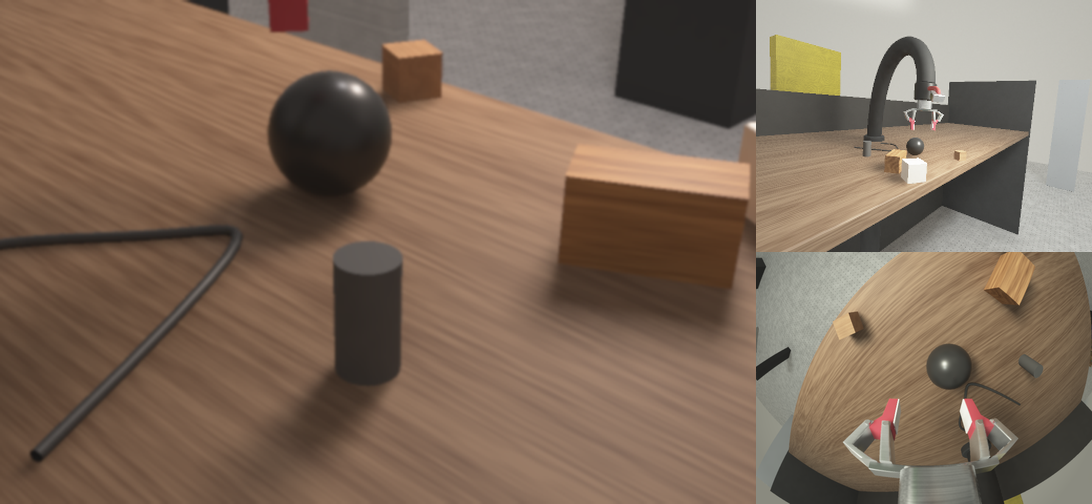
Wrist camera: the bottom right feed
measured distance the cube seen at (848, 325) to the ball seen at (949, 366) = 13 cm
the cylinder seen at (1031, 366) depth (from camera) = 16 cm
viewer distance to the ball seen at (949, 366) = 14 cm
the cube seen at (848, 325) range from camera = 14 cm
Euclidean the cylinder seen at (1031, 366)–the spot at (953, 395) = 15 cm
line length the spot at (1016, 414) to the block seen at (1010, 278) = 30 cm
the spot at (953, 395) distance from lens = 23 cm
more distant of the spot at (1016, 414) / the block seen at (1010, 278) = the spot at (1016, 414)
